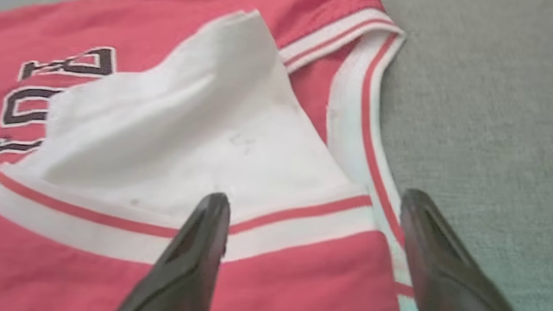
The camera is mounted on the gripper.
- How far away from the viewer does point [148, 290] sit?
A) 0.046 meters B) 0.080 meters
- B
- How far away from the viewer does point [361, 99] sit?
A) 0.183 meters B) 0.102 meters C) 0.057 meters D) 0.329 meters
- A
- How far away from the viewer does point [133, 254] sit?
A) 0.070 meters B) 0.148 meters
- B
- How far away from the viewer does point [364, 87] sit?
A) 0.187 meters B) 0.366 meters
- A
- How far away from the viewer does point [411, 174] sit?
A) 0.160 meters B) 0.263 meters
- A
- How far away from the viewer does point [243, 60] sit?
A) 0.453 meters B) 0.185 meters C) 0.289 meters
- B
